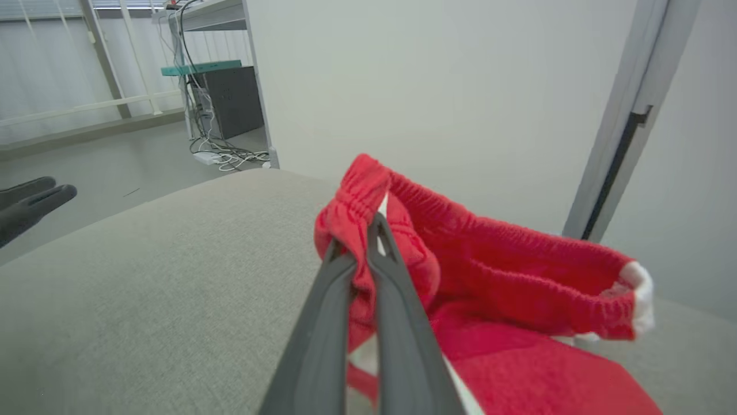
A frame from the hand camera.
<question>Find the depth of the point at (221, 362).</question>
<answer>Around 0.214 m.</answer>
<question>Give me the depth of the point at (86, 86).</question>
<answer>The point at (86, 86) sits about 2.076 m away.</answer>
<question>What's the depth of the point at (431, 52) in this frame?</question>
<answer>It's roughly 0.583 m from the lens.</answer>
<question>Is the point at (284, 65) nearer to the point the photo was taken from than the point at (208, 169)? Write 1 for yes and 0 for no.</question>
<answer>1</answer>
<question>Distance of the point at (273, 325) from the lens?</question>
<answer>0.240 m.</answer>
